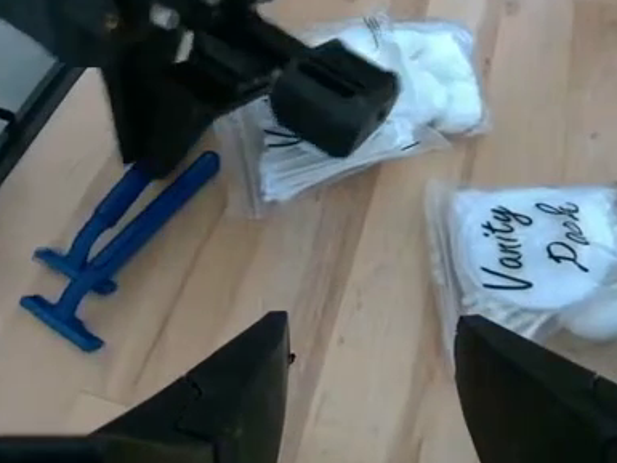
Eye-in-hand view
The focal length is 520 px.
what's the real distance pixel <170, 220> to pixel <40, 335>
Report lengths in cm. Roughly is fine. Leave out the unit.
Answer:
8
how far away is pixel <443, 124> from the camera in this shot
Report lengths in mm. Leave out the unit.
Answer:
274
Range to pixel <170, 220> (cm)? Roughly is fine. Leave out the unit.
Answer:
26
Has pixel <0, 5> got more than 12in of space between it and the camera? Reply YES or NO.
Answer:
NO
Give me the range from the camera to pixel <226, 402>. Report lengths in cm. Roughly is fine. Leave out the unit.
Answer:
7
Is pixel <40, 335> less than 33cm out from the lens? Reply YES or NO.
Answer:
YES
